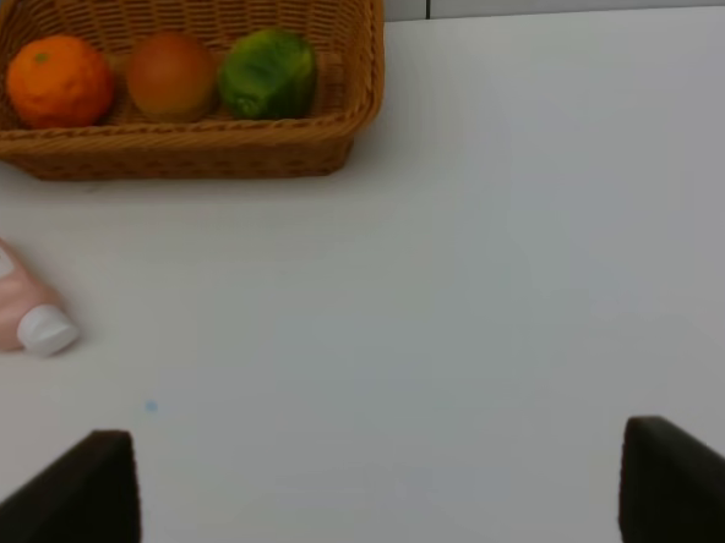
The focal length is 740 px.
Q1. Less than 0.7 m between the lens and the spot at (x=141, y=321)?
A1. Yes

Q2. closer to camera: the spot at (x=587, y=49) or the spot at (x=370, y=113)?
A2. The spot at (x=370, y=113)

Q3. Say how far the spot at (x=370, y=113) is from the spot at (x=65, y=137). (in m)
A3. Roughly 0.191 m

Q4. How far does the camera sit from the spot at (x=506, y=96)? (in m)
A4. Roughly 0.562 m

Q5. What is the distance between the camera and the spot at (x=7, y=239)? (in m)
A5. Roughly 0.502 m

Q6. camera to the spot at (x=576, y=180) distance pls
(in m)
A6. Roughly 0.502 m

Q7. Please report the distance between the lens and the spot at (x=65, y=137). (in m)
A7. Roughly 0.463 m

